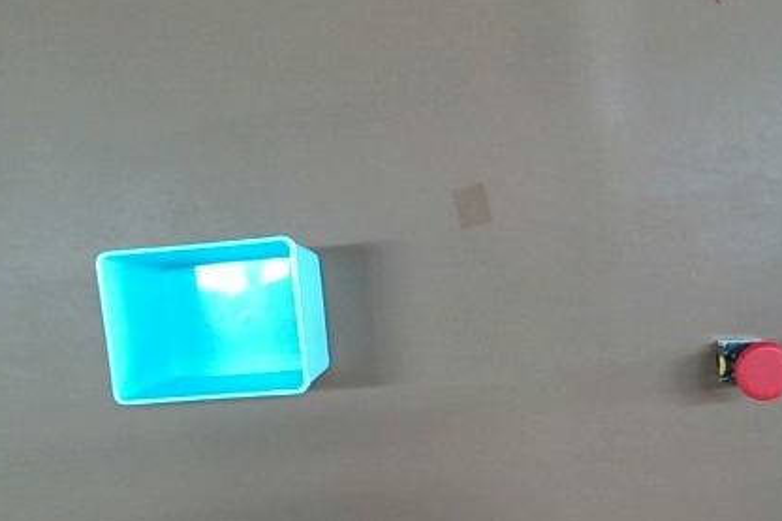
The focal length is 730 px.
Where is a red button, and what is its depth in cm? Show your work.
Position in the image: (764, 371)
Endpoints: (765, 343), (765, 399)
Size in pixels = 399 - 343 = 56 px
Physical size ≈ 3.7 cm
Distance from the camera = focal length * physical size / size in pixels = 730 * 3.7 / 56 = 48.2 cm
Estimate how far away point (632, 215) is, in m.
0.542
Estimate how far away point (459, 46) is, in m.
0.538
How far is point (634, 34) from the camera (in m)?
0.527
